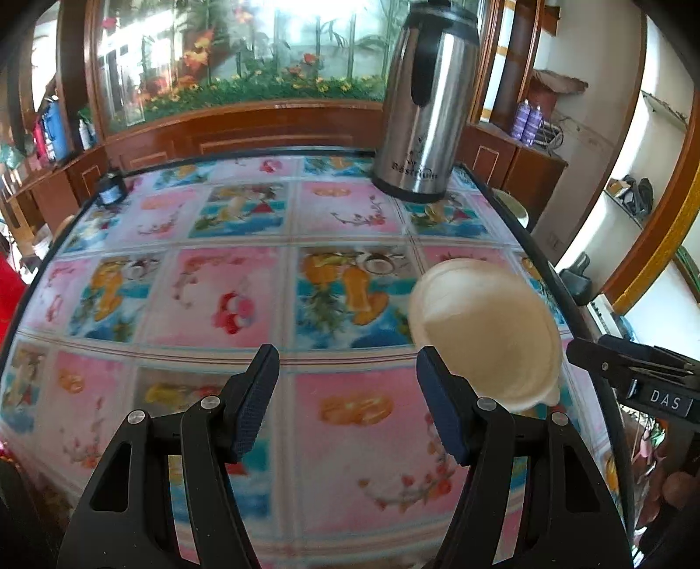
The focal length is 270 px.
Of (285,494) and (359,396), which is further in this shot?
(359,396)

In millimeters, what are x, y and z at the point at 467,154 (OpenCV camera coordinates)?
(590, -642, 1107)

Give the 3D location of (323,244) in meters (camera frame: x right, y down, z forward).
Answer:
(-0.026, -0.047, 0.299)

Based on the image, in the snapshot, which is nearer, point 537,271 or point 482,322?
point 482,322

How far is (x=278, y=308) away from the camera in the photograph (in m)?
0.237

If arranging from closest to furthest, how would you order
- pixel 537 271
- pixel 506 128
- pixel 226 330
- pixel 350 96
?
1. pixel 226 330
2. pixel 537 271
3. pixel 350 96
4. pixel 506 128

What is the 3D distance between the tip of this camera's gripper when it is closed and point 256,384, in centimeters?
5.5

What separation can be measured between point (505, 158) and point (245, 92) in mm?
1204

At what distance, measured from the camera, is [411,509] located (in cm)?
13.5

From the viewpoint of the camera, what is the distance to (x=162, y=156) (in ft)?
3.011

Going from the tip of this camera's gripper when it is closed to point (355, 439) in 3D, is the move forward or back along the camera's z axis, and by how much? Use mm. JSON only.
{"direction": "forward", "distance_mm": 39}

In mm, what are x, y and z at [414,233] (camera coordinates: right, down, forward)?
(86, -67, 329)

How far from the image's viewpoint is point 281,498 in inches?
5.36

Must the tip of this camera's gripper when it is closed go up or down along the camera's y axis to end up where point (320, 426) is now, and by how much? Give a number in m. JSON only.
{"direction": "down", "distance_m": 0.065}

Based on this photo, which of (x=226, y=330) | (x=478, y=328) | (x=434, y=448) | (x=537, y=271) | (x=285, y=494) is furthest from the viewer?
(x=537, y=271)

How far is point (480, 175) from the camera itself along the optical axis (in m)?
1.146

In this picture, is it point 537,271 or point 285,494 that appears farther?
point 537,271

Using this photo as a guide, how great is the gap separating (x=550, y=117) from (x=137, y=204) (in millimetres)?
1646

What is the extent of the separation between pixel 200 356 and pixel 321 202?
24.9cm

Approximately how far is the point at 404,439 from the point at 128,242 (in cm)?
39.8

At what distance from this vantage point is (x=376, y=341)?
22.5 centimetres

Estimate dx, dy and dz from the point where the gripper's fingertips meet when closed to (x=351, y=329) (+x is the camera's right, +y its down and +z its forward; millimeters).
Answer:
(4, 2, 100)

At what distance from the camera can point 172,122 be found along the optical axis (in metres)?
0.809

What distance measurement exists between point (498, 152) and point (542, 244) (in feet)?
2.080

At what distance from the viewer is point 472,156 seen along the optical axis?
110.2cm

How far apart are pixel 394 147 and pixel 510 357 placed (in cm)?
29.8

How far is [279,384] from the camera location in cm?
19.2
